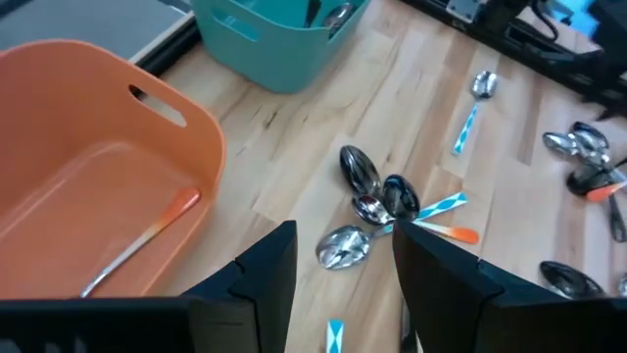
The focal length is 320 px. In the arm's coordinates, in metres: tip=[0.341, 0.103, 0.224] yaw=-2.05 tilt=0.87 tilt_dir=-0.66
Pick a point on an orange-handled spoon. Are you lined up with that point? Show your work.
Orange-handled spoon: at (146, 237)
Where the gripper would land if it went straight down: (279, 311)
Offset right in the image: about -0.132 m
Offset up in the image: about 0.061 m
Image right, in the arm's axes = (cos(yaw), sin(yaw)) = (cos(-2.05), sin(-2.05)) = (-0.461, -0.887)
Image up, in the arm's axes = (-sin(yaw), cos(yaw)) = (0.887, -0.461)
Move = offset right * image right + offset up * image up = -0.132 * (-0.461, -0.887) + 0.061 * (0.887, -0.461) = (0.115, 0.089) m
Goal = tip + move = (0.341, 0.103) + (0.115, 0.089) = (0.456, 0.192) m
Length of the move = sqrt(0.115^2 + 0.089^2) = 0.145 m
Lined up (within 0.02 m)? 0.145 >= 0.02, so no
